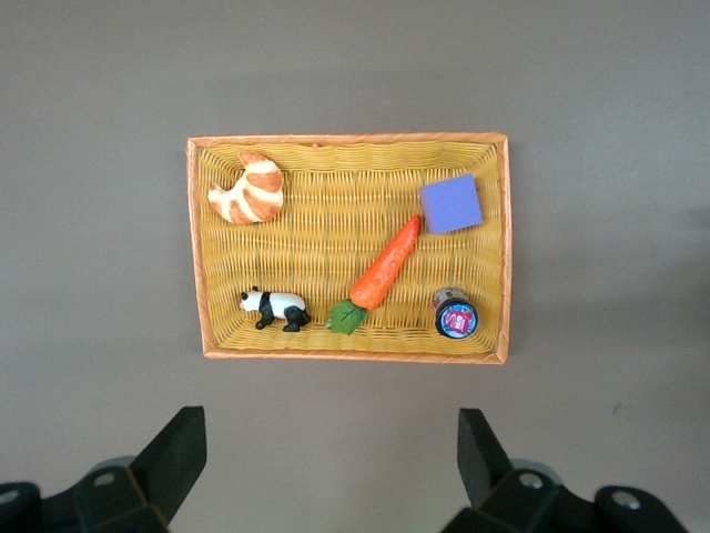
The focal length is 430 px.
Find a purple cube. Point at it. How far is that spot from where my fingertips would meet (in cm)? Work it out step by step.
Where the fingertips would meet: at (331, 433), depth ≈ 16.4 cm
Purple cube: at (449, 200), depth ≈ 51.6 cm
Ahead = object depth - fingertip depth = 51.6 - 16.4 = 35.2 cm
Right of the fingertips ≈ 12.0 cm
Down from the fingertips ≈ -14.7 cm
Total distance = sqrt(ahead^2 + right^2 + down^2) = sqrt(35.2^2 + 12.0^2 + (-14.7)^2) = 40.0 cm
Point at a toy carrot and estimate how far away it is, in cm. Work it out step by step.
Location: (368, 291)
Edges: (334, 331), (418, 232)
Apparent size = sqrt((418 - 334)^2 + (331 - 232)^2) = 130 px
Physical size ≈ 17.1 cm
Distance from the camera = focal length * physical size / apparent size = 430 * 17.1 / 130 = 56.6 cm
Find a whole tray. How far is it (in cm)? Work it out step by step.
Location: (351, 189)
Edges: (193, 248), (510, 248)
Apparent size = 510 - 193 = 317 px
Physical size ≈ 39.8 cm
Distance from the camera = focal length * physical size / apparent size = 430 * 39.8 / 317 = 54.0 cm
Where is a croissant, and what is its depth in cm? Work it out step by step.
Location: (255, 199)
Edges: (227, 219), (274, 164)
Apparent size = sqrt((274 - 227)^2 + (219 - 164)^2) = 72 px
Physical size ≈ 9.4 cm
Distance from the camera = focal length * physical size / apparent size = 430 * 9.4 / 72 = 56.1 cm
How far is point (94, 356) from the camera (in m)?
0.641
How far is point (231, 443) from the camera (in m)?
0.644
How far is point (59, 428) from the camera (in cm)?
65.8
